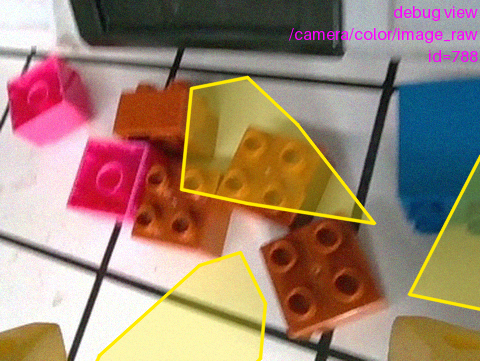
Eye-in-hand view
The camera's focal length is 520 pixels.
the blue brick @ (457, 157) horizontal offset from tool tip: 6.9 cm to the right
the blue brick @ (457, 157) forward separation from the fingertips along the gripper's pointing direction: 6.6 cm
